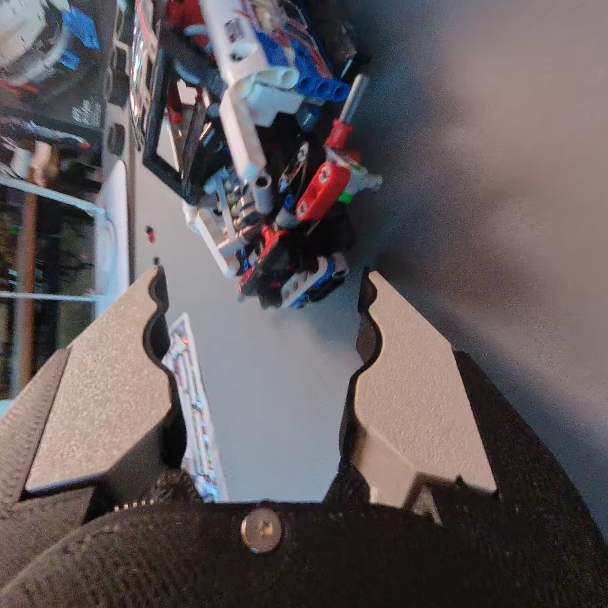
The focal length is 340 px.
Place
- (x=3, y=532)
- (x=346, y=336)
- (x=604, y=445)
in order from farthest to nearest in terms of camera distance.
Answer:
(x=346, y=336), (x=604, y=445), (x=3, y=532)

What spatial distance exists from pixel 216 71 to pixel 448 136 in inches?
3.53

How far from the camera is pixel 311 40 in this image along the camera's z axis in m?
0.129

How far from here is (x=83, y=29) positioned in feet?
1.494

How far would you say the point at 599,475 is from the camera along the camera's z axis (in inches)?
4.18

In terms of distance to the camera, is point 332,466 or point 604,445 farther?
point 332,466

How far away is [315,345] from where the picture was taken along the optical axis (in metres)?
0.182

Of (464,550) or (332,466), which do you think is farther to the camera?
(332,466)

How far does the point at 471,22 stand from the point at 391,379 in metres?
0.133

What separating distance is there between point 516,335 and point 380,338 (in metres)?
0.053

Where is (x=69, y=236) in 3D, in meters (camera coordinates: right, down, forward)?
(-1.250, -0.354, 1.645)

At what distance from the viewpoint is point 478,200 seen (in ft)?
0.419

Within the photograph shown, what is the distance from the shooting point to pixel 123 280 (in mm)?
418

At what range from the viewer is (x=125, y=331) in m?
0.090

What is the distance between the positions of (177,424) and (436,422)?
0.055 meters

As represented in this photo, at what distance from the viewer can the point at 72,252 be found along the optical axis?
160.0 cm

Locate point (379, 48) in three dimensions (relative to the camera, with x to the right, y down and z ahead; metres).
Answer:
(0.033, -0.114, 0.155)

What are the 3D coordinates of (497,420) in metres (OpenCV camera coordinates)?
(0.040, 0.025, 0.077)

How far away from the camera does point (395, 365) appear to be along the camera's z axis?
0.291 feet

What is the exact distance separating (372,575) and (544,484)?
38 millimetres

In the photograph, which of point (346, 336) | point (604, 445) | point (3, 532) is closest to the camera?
point (3, 532)

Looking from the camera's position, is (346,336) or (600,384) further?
(346,336)

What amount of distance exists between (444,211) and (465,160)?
19 mm
